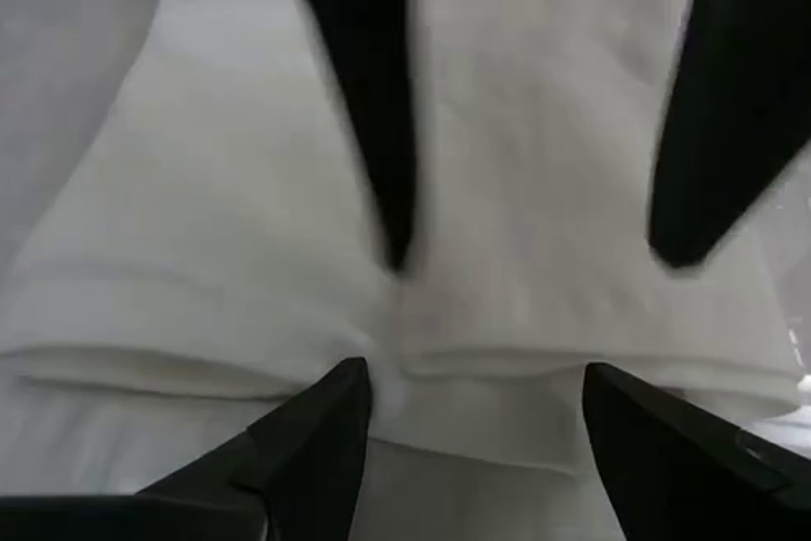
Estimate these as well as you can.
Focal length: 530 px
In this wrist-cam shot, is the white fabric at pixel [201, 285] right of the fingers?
no

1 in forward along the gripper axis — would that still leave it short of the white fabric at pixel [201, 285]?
no

